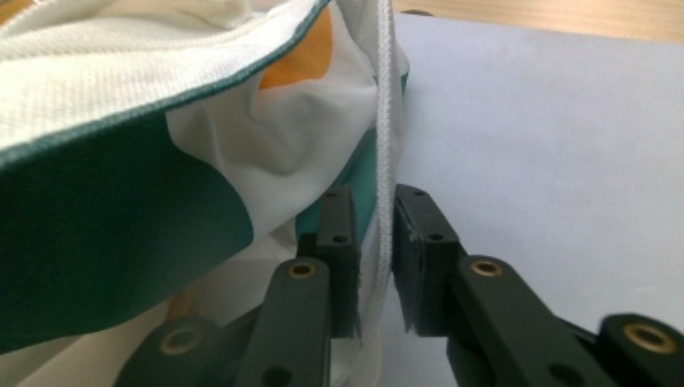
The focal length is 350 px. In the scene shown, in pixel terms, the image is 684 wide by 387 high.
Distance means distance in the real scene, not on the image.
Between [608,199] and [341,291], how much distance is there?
0.180 m

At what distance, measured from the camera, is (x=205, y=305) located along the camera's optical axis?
17.2 centimetres

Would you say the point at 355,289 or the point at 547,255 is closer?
the point at 355,289

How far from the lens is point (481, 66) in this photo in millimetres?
254

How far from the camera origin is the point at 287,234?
0.187 meters

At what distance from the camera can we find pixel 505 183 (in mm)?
201

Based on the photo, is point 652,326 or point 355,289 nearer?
point 652,326

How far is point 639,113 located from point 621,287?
4.58 inches

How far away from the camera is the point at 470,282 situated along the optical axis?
66 mm

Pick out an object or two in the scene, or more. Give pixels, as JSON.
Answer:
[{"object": "tote bag", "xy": [162, 137]}]

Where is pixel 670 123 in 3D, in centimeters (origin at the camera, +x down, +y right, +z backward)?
(-4.1, 19.3, -20.4)

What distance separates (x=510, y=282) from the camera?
0.214 ft

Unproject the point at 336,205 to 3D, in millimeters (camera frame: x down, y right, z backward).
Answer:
(3, -1, -95)

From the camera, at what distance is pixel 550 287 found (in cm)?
16.8

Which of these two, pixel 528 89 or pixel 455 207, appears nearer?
pixel 455 207

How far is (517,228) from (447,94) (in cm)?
10.7

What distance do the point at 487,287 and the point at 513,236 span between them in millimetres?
136

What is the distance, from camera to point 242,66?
0.066 metres
